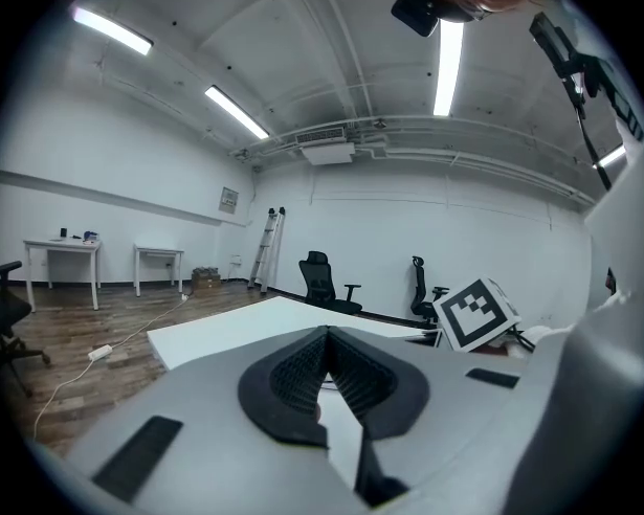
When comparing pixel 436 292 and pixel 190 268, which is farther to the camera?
pixel 190 268

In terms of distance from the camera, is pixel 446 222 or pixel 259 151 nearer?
pixel 446 222

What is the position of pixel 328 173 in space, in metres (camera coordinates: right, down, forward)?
(0.121, -1.683, 2.914)

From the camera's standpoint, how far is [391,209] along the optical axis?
245.8 centimetres

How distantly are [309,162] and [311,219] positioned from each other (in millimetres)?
1304

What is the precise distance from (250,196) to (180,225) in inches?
70.48

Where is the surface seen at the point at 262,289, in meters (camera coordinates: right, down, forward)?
(-1.159, 0.626, 2.951)

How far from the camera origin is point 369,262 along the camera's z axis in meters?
2.58

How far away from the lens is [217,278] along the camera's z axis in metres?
2.92

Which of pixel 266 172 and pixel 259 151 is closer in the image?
pixel 259 151

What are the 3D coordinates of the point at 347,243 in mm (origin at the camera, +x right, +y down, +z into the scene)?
(439, -247, 2731)

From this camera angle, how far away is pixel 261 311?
0.59 m

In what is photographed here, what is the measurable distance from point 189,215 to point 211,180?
82.4cm

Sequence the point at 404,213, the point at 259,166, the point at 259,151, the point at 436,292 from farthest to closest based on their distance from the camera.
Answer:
1. the point at 259,166
2. the point at 259,151
3. the point at 404,213
4. the point at 436,292

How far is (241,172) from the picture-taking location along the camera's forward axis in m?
3.21

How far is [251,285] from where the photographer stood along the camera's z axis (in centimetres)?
319.4

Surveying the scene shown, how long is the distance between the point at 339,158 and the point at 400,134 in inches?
43.97

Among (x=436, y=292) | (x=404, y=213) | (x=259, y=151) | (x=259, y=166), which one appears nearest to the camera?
(x=436, y=292)

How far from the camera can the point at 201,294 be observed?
2295mm

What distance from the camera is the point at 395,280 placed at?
2.42 metres

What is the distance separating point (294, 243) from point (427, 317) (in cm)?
262.2

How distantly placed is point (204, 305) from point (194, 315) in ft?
1.28

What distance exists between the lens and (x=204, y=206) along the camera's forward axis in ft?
8.68
